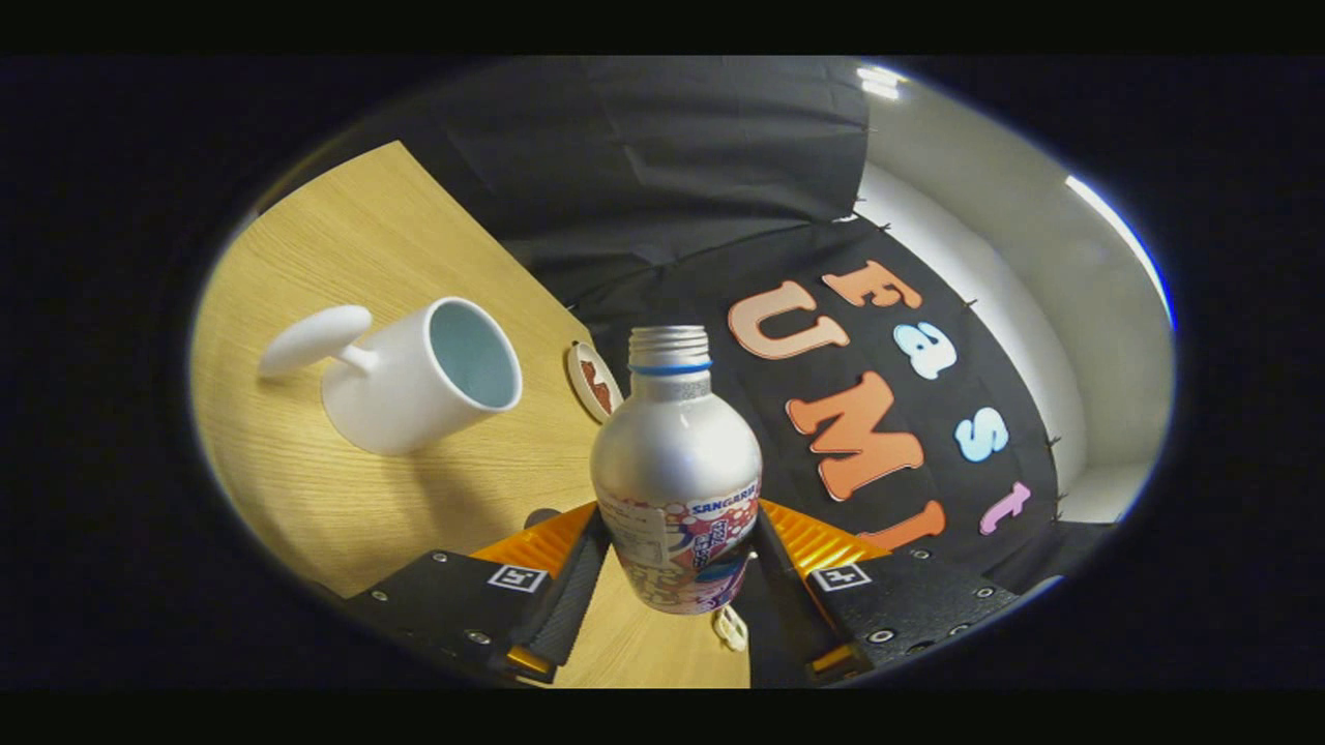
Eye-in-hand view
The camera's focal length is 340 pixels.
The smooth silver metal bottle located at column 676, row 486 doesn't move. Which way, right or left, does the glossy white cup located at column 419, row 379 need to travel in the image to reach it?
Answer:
right
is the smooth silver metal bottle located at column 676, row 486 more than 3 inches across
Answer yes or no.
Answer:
No
